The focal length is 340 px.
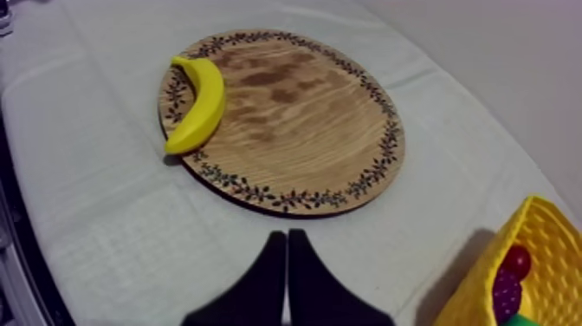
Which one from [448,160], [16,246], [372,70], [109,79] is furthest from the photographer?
[372,70]

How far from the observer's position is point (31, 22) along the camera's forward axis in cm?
36.0

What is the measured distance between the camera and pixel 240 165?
1.070 feet

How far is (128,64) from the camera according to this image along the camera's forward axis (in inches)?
14.50

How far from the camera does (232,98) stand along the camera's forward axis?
1.263 feet

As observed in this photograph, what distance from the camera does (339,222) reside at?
0.33 metres

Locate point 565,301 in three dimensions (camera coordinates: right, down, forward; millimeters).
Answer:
(332, 171, 299)

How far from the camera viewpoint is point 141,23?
1.378 feet

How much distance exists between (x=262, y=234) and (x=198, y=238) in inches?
2.30

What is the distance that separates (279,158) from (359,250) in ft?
0.41

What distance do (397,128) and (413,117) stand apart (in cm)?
6.6

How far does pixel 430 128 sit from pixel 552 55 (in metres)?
0.29

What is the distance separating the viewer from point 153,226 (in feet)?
0.89

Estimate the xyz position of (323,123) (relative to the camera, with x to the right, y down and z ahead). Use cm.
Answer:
(2.8, -4.9, 40.2)

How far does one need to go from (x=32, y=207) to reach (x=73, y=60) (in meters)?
0.21

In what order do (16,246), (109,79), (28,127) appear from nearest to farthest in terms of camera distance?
(16,246) → (28,127) → (109,79)

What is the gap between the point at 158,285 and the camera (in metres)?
0.24

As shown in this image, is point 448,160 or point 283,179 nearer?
point 283,179

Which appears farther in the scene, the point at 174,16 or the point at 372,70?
the point at 372,70

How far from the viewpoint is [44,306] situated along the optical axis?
0.20 meters

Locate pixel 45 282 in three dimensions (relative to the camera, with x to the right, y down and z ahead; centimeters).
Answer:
(-21.2, 9.8, 20.9)

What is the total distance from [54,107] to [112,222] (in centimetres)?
16.5

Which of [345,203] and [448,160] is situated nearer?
[345,203]
